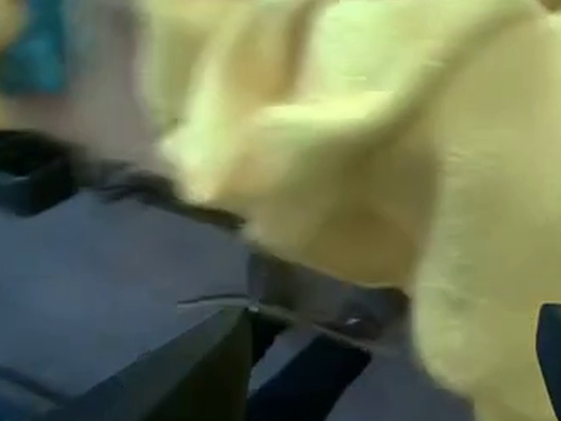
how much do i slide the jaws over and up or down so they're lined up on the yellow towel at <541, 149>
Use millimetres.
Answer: 44 mm to the right / 24 mm up
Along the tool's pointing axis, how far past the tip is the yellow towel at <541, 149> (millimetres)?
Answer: about 58 mm
